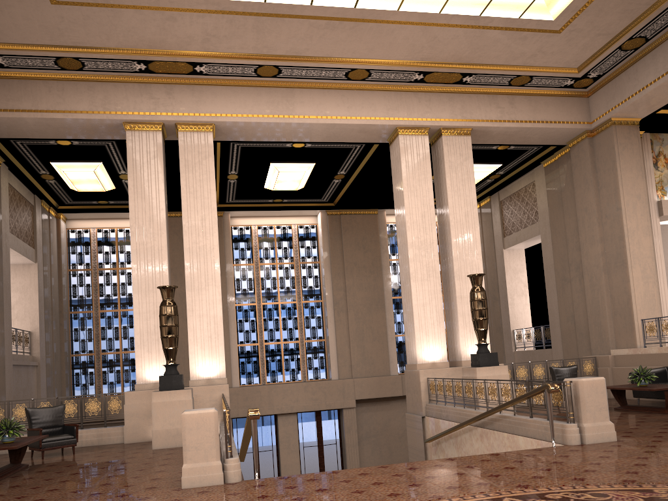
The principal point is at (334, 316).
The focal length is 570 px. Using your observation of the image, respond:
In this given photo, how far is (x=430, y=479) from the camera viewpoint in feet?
18.8

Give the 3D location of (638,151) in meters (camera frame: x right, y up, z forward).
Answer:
(6.99, 3.80, 13.20)

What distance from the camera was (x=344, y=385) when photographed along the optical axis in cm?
1851

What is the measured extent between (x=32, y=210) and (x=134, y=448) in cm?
890

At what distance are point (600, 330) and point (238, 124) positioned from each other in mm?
9557

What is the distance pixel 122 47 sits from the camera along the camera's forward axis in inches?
420

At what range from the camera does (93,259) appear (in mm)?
18218

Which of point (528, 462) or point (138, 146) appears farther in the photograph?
point (138, 146)

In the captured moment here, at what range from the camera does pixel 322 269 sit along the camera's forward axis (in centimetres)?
1942

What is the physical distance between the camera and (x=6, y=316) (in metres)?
12.9

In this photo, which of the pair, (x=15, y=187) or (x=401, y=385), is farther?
(x=401, y=385)

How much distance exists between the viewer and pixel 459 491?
5150 millimetres

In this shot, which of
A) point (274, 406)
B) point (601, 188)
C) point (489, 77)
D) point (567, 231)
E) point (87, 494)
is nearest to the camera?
point (87, 494)

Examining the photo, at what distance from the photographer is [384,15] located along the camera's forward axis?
10.2 m

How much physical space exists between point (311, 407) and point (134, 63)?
1098 centimetres

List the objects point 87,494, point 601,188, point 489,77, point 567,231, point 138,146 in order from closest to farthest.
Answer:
point 87,494
point 138,146
point 489,77
point 601,188
point 567,231

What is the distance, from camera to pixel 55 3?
9.28m

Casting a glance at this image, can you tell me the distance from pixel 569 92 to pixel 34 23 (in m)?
11.3

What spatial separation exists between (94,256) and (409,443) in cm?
1174

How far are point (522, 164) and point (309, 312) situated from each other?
8096 millimetres

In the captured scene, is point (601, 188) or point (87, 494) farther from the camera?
point (601, 188)

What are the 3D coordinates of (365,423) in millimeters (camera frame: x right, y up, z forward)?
(1055, -3577, 19172)

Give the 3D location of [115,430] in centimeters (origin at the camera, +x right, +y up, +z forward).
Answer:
(-415, -217, 1091)
